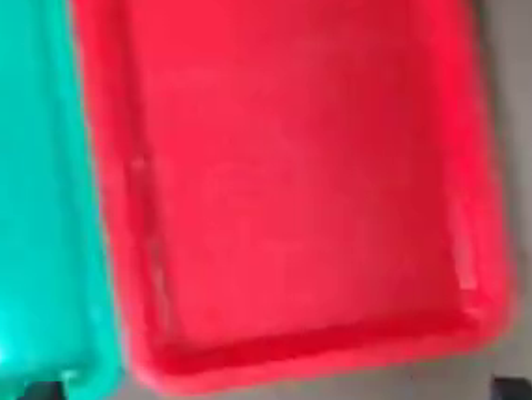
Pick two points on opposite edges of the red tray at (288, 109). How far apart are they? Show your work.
Actual size ≈ 26.4 cm
Edges: (97, 161), (484, 98)
Size in the image = sqrt((484 - 97)^2 + (161 - 98)^2) = 392 px
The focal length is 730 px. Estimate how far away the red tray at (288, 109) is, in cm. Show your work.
Distance from the camera = focal length * actual size / size in the image = 730 * 26.4 / 392 = 49.2 cm
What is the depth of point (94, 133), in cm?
48.7
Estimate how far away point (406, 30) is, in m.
0.515
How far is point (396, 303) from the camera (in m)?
0.508
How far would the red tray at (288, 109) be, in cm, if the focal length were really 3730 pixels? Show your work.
Distance from the camera = focal length * actual size / size in the image = 3730 * 26.4 / 392 = 251.2 cm
